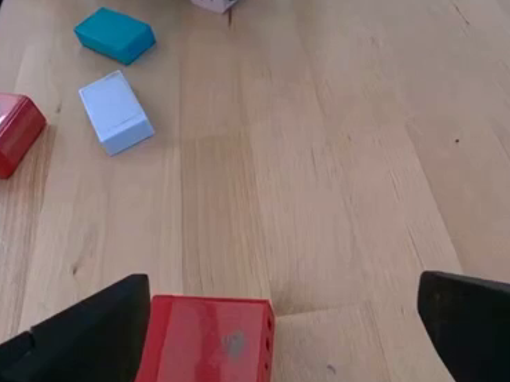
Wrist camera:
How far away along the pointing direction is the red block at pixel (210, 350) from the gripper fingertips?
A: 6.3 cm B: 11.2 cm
A
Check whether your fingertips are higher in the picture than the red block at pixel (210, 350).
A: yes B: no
A
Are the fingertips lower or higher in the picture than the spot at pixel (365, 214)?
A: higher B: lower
B
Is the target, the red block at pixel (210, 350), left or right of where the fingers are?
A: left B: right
A
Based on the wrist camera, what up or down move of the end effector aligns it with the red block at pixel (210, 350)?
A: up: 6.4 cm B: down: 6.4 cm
B
